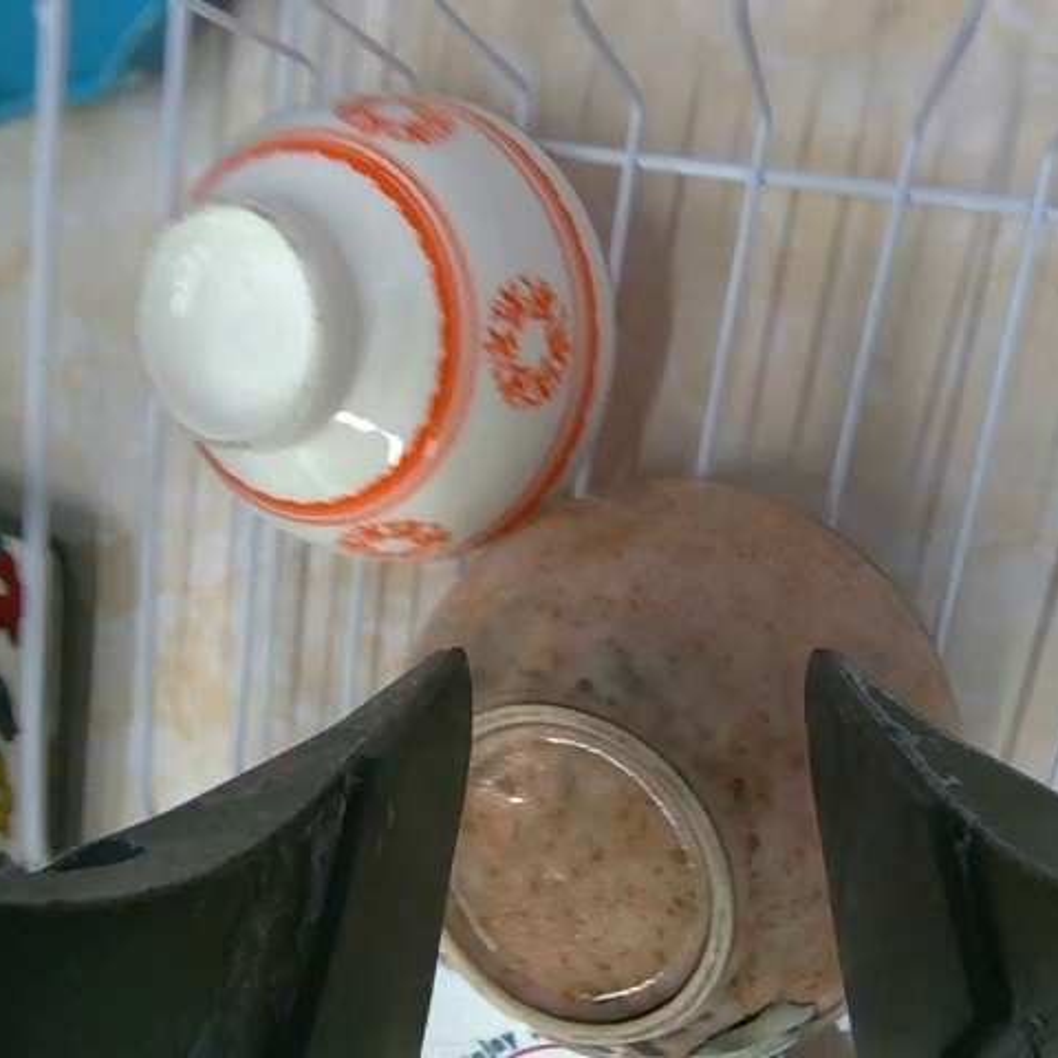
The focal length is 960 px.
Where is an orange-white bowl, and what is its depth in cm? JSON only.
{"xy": [391, 329], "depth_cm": 18.4}
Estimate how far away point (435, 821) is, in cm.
12.0
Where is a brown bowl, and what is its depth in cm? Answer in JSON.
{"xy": [702, 598], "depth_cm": 17.4}
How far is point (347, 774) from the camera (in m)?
0.092
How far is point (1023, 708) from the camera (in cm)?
22.8
